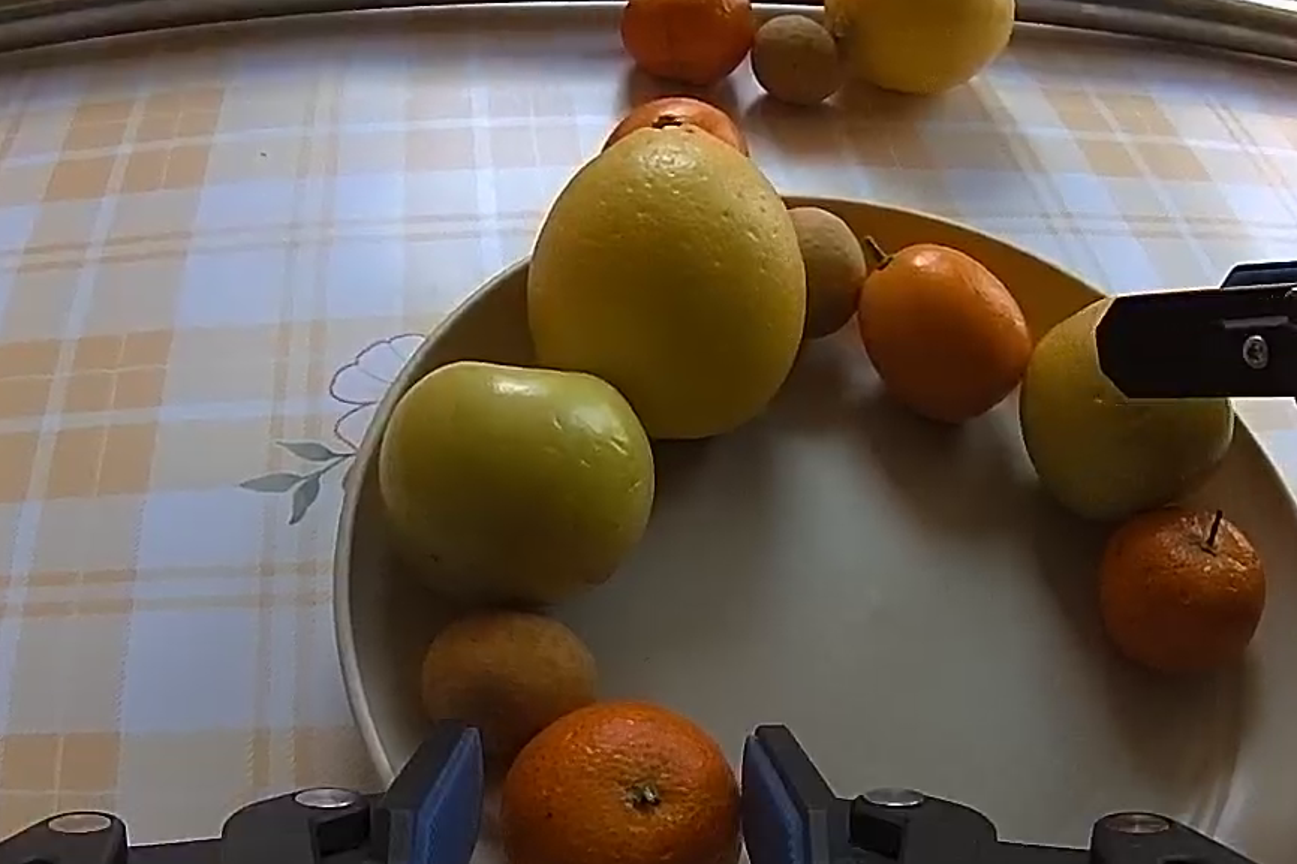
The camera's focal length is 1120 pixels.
Prompt: If you trim the photo inward from its left edge, which gets cut off first, the lemon or the brown kiwi?
Response: the brown kiwi

Prompt: If the green apple were moved halfway toward the small brown fruit at (796, 57), would it then be left of the small brown fruit at (796, 57) in the camera's view?
Response: yes

Prompt: In pixel coordinates with the origin at the top-left and y increasing downward, which has the smaller y value: the brown kiwi or the small brown fruit at (796, 57)?
Response: the small brown fruit

Prompt: Suppose I mirror this picture across its horizontal axis. Would the lemon then appear on the right or left?
Response: right

Prompt: If a point cloud filter discards everything nearer than a cutoff distance, which of the small brown fruit at (796, 57) or the brown kiwi could survive while the other is cut?
Response: the small brown fruit

Prompt: If a level laser beam moves upward across the image from its bottom, which of the orange at (623, 816) or the green apple does it cross first?
Response: the orange

